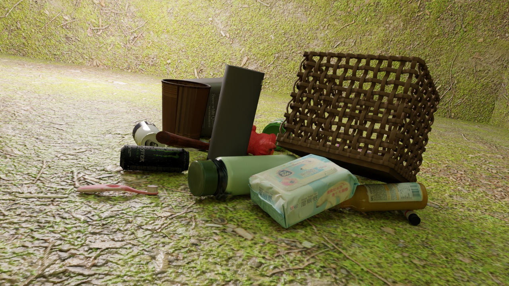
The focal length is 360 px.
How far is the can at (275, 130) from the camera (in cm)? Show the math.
Opposite edges: (275, 119), (275, 150)
Real span across the line of sight ≈ 9.8 cm
Span in pixels = 150 - 119 = 31 px
Depth = focal length * real span / span in pixels = 360 * 9.8 / 31 = 113.8 cm
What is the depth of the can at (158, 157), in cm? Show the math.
Opposite edges: (120, 157), (189, 160)
Real span across the line of sight ≈ 14.5 cm
Span in pixels = sqrt((189 - 120)^2 + (160 - 157)^2) = 69 px
Depth = focal length * real span / span in pixels = 360 * 14.5 / 69 = 75.7 cm
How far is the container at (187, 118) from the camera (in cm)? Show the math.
Opposite edges: (175, 79), (170, 145)
Real span across the line of sight ≈ 18.1 cm
Span in pixels = sqrt((175 - 170)^2 + (145 - 79)^2) = 66 px
Depth = focal length * real span / span in pixels = 360 * 18.1 / 66 = 98.7 cm
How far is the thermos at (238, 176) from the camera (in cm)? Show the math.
Opposite edges: (191, 162), (295, 159)
Real span across the line of sight ≈ 20.4 cm
Span in pixels = sqrt((295 - 191)^2 + (162 - 159)^2) = 104 px
Depth = focal length * real span / span in pixels = 360 * 20.4 / 104 = 70.6 cm
